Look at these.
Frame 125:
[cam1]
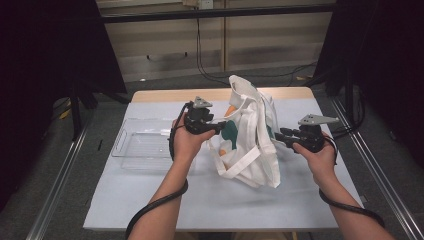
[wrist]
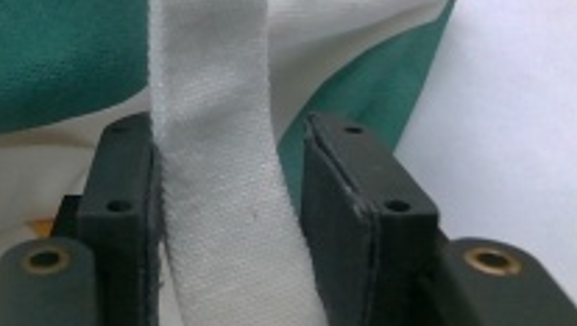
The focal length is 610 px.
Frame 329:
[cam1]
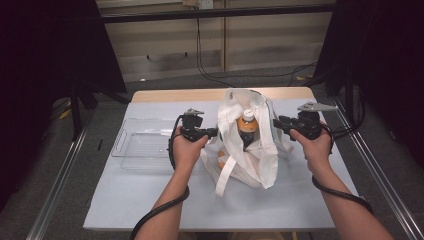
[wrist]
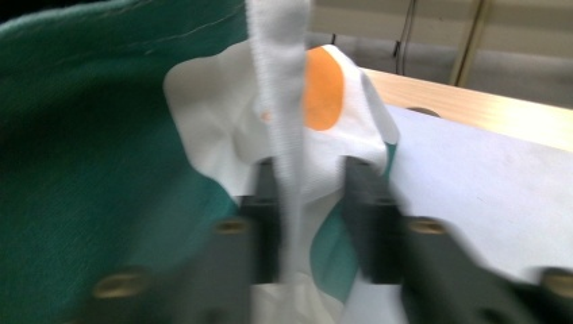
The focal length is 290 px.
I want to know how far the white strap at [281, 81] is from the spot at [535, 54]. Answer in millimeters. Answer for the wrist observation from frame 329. 1541
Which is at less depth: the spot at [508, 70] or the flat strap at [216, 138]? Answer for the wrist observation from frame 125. flat strap at [216, 138]
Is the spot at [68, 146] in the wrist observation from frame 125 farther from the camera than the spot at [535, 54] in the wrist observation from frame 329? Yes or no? No.
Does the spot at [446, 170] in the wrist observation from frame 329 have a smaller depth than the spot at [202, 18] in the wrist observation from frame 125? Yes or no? No.
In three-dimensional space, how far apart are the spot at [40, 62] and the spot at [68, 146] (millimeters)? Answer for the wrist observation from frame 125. 55
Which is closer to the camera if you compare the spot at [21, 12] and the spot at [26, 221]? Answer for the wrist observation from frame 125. spot at [21, 12]
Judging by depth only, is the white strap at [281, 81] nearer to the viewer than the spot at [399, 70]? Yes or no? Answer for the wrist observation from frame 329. Yes.
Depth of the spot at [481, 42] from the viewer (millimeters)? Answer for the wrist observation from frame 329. 1252
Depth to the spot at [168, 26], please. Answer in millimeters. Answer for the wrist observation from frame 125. 87
